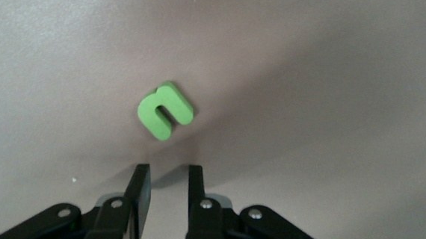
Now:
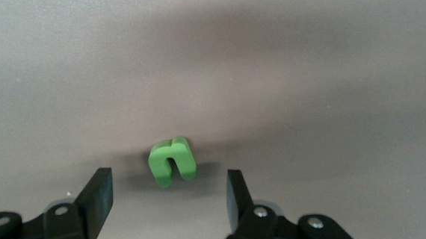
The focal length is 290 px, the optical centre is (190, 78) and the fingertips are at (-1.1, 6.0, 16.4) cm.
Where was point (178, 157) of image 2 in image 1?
[168, 103]
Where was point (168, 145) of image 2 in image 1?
[154, 92]
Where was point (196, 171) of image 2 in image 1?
[194, 114]
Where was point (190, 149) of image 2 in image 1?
[180, 92]
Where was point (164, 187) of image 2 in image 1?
[164, 139]
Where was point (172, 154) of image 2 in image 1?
[160, 101]
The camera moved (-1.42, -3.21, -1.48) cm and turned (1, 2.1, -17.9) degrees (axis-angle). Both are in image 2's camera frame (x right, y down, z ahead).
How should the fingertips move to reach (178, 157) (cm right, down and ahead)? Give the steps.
In image 1: (168, 103)
Lens distortion: small
Without the rotation = (168, 103) rotated by (-1, -2.1, 17.9) degrees = (150, 98)
Parallax in y = 98 − 157 = -59 px
Pixels from centre = 98 − 78 = 20 px
Depth = (focal length × move down − pixels from centre × move ahead) / parallax = (290 × (-3.21) − 20 × (-1.48)) / (-59) = (-930.9 − (-29.6)) / (-59) = -901.3 / (-59) = 15.3 cm
Right of the camera = (x − centre x) × depth / focal length = (178 − 190) × 15.3 / 290 = -0.6 cm
Down from the camera = (y − centre y) × depth / focal length = (157 − 78) × 15.3 / 290 = 4.2 cm
Offset = (right, down, depth) − fingertips = (-0.6, 4.2, 15.3) − (-1.1, 6.0, 16.4) = (0.5, -1.8, -1.1) cm
If I closed now, would that point be between the fingertips? no
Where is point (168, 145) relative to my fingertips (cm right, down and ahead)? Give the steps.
In image 1: (154, 92)
Lens distortion: small
Without the rotation = (154, 92) rotated by (-1, -2.1, 17.9) degrees = (140, 84)
Parallax in y = 84 − 145 = -61 px
Pixels from centre = 84 − 78 = 6 px
Depth = (focal length × move down − pixels from centre × move ahead) / parallax = (290 × (-3.21) − 6 × (-1.48)) / (-61) = (-930.9 − (-8.88)) / (-61) = -922.02 / (-61) = 15.1 cm
Right of the camera = (x − centre x) × depth / focal length = (168 − 190) × 15.1 / 290 = -1.1 cm
Down from the camera = (y − centre y) × depth / focal length = (145 − 78) × 15.1 / 290 = 3.5 cm
Offset = (right, down, depth) − fingertips = (-1.1, 3.5, 15.1) − (-1.1, 6.0, 16.4) = (0.0, -2.5, -1.3) cm
If I closed now, would that point be between the fingertips? no
